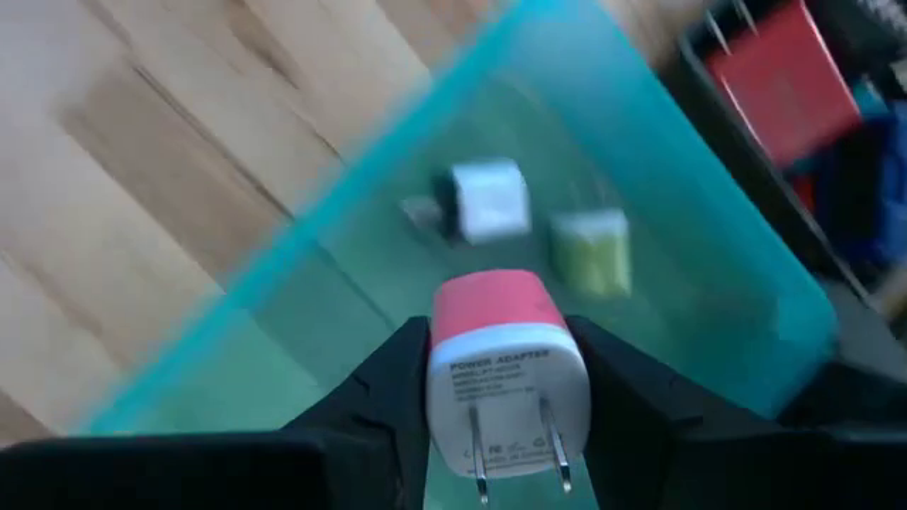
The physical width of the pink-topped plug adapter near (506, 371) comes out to 2.9 cm.
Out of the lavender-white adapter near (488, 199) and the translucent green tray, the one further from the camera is the translucent green tray.
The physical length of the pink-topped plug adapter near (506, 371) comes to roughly 4.2 cm.
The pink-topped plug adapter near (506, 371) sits 7.9 cm from the camera.
